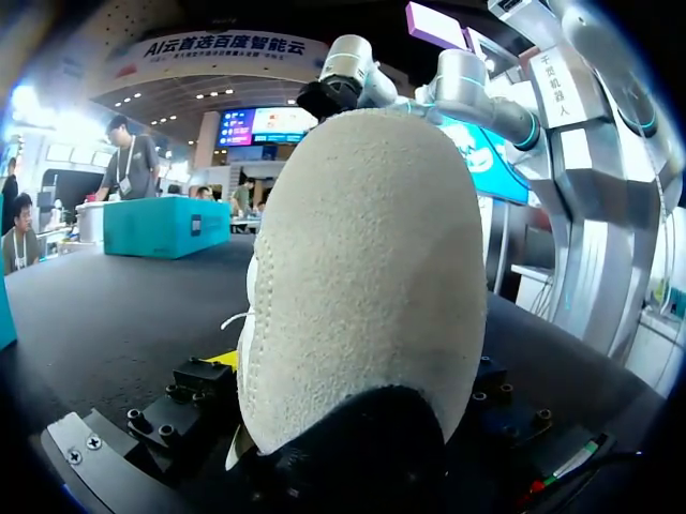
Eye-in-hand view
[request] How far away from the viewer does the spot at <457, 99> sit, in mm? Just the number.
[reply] 341
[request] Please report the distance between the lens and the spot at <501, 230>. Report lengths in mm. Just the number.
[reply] 1668
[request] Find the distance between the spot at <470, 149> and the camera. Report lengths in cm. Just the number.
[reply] 136.4
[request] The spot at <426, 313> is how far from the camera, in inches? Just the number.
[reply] 1.8
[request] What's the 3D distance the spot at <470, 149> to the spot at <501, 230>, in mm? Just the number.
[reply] 798
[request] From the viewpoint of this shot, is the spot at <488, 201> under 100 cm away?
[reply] no
